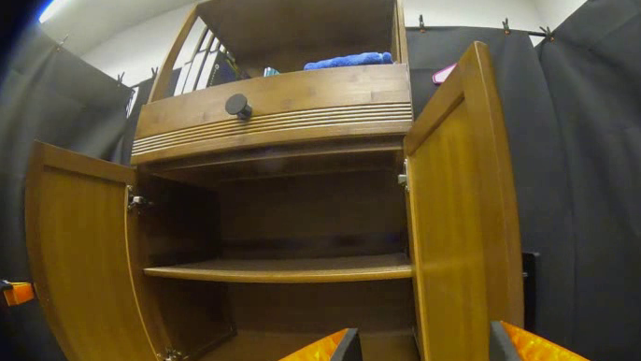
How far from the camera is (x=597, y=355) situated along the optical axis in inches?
19.31

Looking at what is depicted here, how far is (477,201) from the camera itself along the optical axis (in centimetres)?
19.5

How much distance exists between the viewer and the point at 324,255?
0.767m

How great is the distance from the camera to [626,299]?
45.7 centimetres

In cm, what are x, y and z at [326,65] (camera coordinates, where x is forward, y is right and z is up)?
(55.1, -0.2, 25.2)

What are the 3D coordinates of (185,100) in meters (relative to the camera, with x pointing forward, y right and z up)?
(0.525, -0.275, 0.173)

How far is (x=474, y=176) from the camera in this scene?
20.2cm

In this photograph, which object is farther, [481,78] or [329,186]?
[329,186]

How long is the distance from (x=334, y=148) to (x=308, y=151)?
4.2 centimetres

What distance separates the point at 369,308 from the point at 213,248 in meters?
0.470

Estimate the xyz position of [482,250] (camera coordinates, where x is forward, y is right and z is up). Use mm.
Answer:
(187, 115, -58)

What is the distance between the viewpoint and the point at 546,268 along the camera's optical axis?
777mm

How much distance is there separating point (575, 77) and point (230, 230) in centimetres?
139.8

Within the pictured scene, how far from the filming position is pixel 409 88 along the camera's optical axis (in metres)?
0.469

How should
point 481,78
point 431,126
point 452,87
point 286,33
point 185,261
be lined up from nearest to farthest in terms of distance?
point 481,78 → point 452,87 → point 431,126 → point 185,261 → point 286,33

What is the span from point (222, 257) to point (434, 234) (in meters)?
0.654

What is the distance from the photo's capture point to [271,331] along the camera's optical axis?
76.1 centimetres

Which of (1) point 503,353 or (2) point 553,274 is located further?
(2) point 553,274

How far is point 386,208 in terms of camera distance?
75.4 centimetres

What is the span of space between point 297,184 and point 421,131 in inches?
20.50

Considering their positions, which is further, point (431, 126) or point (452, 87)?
point (431, 126)

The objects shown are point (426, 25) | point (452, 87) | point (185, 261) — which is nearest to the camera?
point (452, 87)

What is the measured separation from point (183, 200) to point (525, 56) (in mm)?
1411
